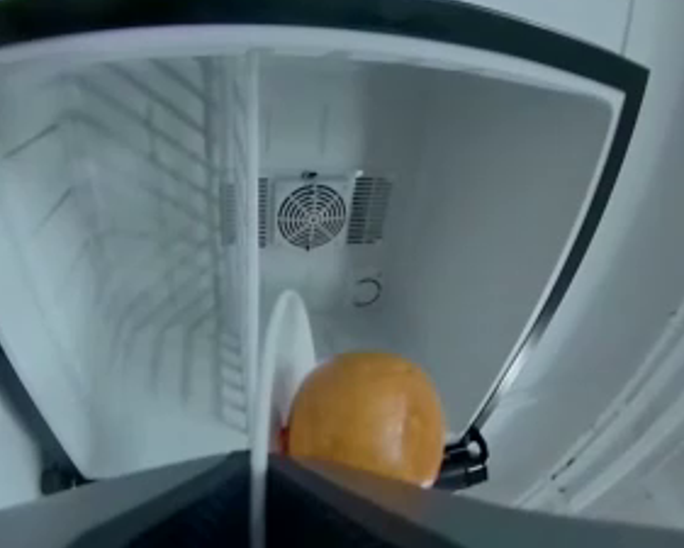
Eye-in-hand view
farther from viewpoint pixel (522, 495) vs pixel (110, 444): Pixel (522, 495).
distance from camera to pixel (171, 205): 37.0 centimetres.
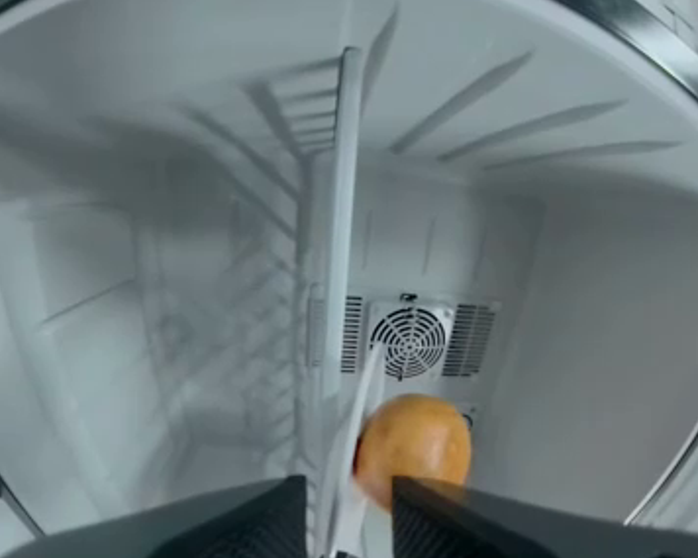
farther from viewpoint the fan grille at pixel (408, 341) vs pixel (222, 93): The fan grille at pixel (408, 341).
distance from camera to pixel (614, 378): 17.6 centimetres.
